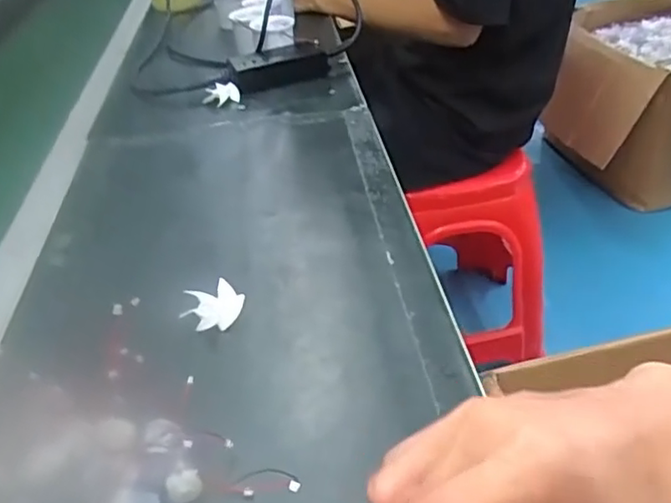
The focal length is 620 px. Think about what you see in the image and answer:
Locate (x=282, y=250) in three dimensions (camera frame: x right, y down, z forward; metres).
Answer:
(-0.041, -0.001, 0.483)

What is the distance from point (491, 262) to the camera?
153.8 centimetres

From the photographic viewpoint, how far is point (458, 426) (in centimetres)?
21.6

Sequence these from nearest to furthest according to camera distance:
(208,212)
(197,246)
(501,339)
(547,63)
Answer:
(197,246)
(208,212)
(547,63)
(501,339)

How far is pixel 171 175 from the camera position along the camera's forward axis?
1.935 feet

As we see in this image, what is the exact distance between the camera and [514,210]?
1087 millimetres

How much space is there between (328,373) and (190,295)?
113 mm

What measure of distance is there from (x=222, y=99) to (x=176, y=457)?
19.36 inches

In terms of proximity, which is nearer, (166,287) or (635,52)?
(166,287)

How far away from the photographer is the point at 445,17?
2.770 feet

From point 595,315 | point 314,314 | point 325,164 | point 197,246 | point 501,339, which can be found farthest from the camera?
point 595,315

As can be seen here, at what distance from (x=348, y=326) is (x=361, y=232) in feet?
0.346

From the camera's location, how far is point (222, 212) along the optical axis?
52.9 cm

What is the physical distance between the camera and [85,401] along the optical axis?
1.166 ft

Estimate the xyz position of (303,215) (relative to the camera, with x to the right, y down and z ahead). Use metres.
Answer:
(-0.027, -0.030, 0.521)

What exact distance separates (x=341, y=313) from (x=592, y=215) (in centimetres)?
155.3

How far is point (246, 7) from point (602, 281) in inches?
52.76

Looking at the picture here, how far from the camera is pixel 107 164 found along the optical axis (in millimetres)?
625

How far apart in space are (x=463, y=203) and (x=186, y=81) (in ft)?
1.608

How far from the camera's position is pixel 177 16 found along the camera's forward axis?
3.315 ft

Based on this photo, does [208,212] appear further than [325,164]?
No

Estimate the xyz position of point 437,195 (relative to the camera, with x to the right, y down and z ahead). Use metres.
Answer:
(0.171, -0.095, 1.044)

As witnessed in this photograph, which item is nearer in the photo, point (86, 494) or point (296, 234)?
point (86, 494)
